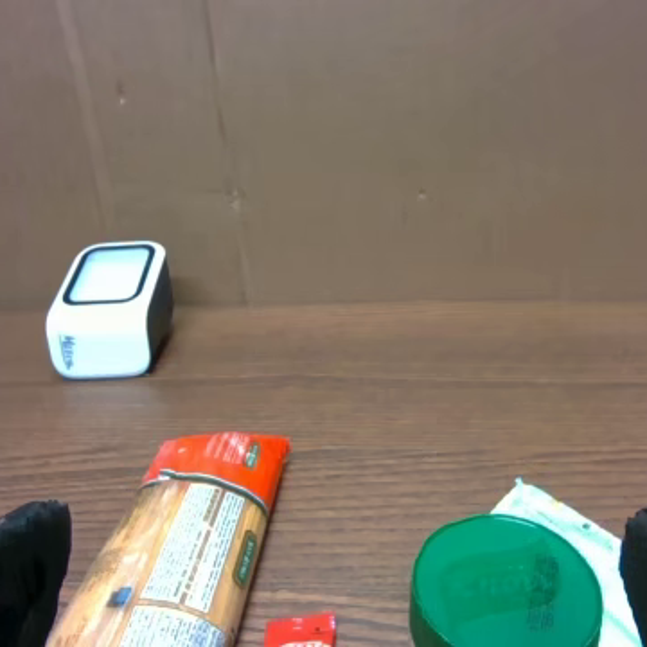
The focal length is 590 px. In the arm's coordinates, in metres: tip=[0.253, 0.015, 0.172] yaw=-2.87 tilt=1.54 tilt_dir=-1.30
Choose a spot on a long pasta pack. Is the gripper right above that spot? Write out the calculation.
Long pasta pack: pixel (160, 599)
Spot straight below the gripper: below the picture
Error right in the picture: about -0.091 m
Error up in the picture: about 0.108 m
Picture right, in the arm's axes = (cos(yaw), sin(yaw)) = (cos(-2.87), sin(-2.87)) = (-0.963, -0.268)
Picture up, in the arm's axes = (-sin(yaw), cos(yaw)) = (0.268, -0.963)
Move = error right * picture right + error up * picture up = -0.091 * (-0.963, -0.268) + 0.108 * (0.268, -0.963) = (0.117, -0.080) m
Target = tip + move = (0.253, 0.015) + (0.117, -0.080) = (0.370, -0.065) m
Distance to move = sqrt(0.117^2 + (-0.080)^2) = 0.142 m
Lined up (within 0.02 m)? 0.142 >= 0.02, so no
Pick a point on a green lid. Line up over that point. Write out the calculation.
Green lid: pixel (504, 583)
Spot straight below the gripper: below the picture
Error right in the picture: about 0.049 m
Error up in the picture: about 0.068 m
Picture right, in the arm's axes = (cos(yaw), sin(yaw)) = (cos(-2.87), sin(-2.87)) = (-0.963, -0.268)
Picture up, in the arm's axes = (-sin(yaw), cos(yaw)) = (0.268, -0.963)
Move = error right * picture right + error up * picture up = 0.049 * (-0.963, -0.268) + 0.068 * (0.268, -0.963) = (-0.029, -0.079) m
Target = tip + move = (0.253, 0.015) + (-0.029, -0.079) = (0.224, -0.064) m
Distance to move = sqrt((-0.029)^2 + (-0.079)^2) = 0.084 m
Lined up already (within 0.02 m)? 0.084 >= 0.02, so no
